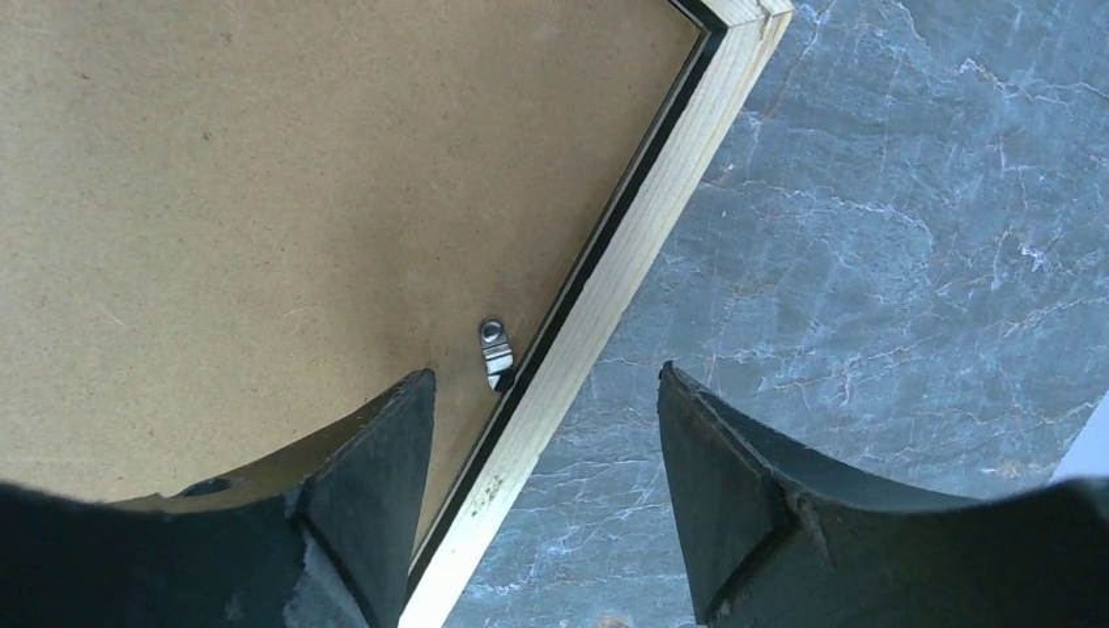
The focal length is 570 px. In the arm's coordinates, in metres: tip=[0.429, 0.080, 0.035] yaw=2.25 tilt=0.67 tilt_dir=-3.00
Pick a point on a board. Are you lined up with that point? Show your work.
Board: at (310, 177)
Going straight down, the gripper lands at: (540, 373)
Error right in the picture ≈ -0.051 m
Error up in the picture ≈ 0.053 m
Picture right, in the arm's axes = (cos(yaw), sin(yaw)) = (cos(2.25), sin(2.25)) = (-0.628, 0.778)
Picture up, in the arm's axes = (-sin(yaw), cos(yaw)) = (-0.778, -0.628)
Move = error right · picture right + error up · picture up = -0.051 · (-0.628, 0.778) + 0.053 · (-0.778, -0.628) = (-0.009, -0.073) m
Target = tip + move = (0.429, 0.080) + (-0.009, -0.073) = (0.420, 0.007) m
Distance to move = √((-0.009)² + (-0.073)²) = 0.074 m
Lined up (within 0.02 m)? 0.074 ≥ 0.02, so no
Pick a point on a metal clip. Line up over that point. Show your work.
Metal clip: at (491, 332)
Going straight down, the gripper lands at: (540, 373)
Error right in the picture ≈ -0.010 m
Error up in the picture ≈ 0.010 m
Picture right, in the arm's axes = (cos(yaw), sin(yaw)) = (cos(2.25), sin(2.25)) = (-0.628, 0.778)
Picture up, in the arm's axes = (-sin(yaw), cos(yaw)) = (-0.778, -0.628)
Move = error right · picture right + error up · picture up = -0.010 · (-0.628, 0.778) + 0.010 · (-0.778, -0.628) = (-0.002, -0.014) m
Target = tip + move = (0.429, 0.080) + (-0.002, -0.014) = (0.427, 0.066) m
Distance to move = √((-0.002)² + (-0.014)²) = 0.014 m
Already lined up (within 0.02 m)? 0.014 < 0.02, so yes
